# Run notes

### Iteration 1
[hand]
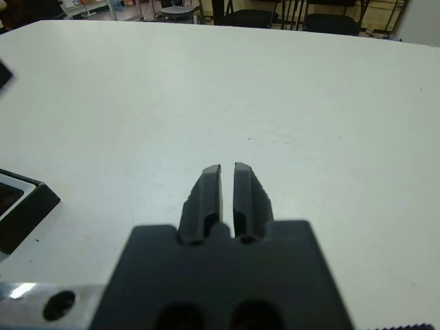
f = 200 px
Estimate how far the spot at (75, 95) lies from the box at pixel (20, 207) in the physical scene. Close to 8.4 inches.
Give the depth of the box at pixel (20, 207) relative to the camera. Roughly 5.2 inches from the viewpoint.
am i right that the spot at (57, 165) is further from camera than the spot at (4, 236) yep

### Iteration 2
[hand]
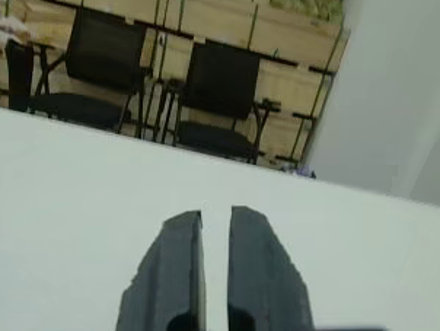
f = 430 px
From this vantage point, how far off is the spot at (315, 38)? The spot at (315, 38) sits about 98.8 inches away.
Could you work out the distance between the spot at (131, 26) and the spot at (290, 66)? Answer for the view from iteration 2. Roughly 34.9 inches.
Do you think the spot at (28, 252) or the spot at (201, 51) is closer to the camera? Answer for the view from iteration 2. Pretty sure it's the spot at (28, 252).
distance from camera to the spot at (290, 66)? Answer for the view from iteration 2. 99.6 inches from the camera.
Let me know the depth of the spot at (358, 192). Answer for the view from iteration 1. Around 6.2 inches.
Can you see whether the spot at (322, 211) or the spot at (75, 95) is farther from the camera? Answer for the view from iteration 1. Farther: the spot at (75, 95)
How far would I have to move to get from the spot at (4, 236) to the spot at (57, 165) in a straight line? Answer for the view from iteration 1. It's about 3.1 inches.
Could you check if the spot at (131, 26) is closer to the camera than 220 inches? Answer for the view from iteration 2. yep
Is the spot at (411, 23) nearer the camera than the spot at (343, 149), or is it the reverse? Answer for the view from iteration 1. The spot at (343, 149) is nearer.
